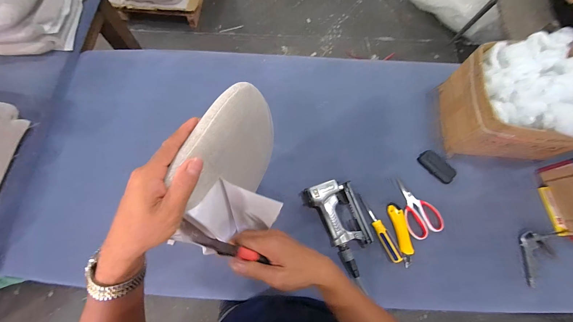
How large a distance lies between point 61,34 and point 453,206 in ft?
4.356

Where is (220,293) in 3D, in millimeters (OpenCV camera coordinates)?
(-171, 343, 640)

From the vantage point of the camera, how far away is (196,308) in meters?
1.295

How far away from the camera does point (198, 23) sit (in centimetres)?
182.7

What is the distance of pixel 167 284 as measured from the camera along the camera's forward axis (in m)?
0.611

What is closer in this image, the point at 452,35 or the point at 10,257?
the point at 10,257

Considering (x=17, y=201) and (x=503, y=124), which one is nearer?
(x=503, y=124)

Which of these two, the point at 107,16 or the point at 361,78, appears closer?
the point at 361,78

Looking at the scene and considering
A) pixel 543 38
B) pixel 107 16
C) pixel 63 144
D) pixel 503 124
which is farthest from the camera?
pixel 107 16

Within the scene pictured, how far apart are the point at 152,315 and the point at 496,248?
1467 mm

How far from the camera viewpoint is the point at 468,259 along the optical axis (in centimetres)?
71.5

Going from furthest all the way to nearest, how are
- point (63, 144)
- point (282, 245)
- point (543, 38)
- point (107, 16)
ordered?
point (107, 16) → point (63, 144) → point (543, 38) → point (282, 245)

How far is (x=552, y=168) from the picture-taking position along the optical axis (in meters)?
0.701

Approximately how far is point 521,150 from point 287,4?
1.887 meters

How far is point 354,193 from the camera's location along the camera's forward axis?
0.715m

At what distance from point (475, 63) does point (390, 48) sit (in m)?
1.319

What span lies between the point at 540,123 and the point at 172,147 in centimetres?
79.0

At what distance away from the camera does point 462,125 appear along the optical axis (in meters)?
0.696

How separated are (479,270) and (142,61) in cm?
123.4

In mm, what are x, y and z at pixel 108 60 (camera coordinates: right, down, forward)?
(-597, -337, 832)

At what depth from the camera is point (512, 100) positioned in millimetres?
611

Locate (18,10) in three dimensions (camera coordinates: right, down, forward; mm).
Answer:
(-717, -403, 664)

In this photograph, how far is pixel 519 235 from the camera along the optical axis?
0.677 meters
